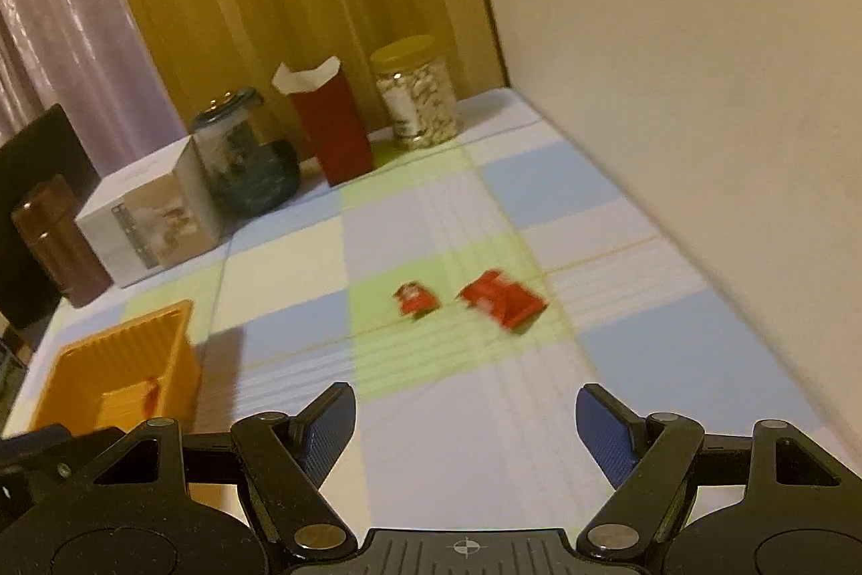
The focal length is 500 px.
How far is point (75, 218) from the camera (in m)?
0.595
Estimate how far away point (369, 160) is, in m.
0.660
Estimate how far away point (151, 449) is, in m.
0.074
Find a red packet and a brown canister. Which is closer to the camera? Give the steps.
Red packet: pixel (494, 294), depth ≈ 39.9 cm
Brown canister: pixel (45, 216), depth ≈ 55.1 cm
Depths: 39.9 < 55.1
Answer: red packet
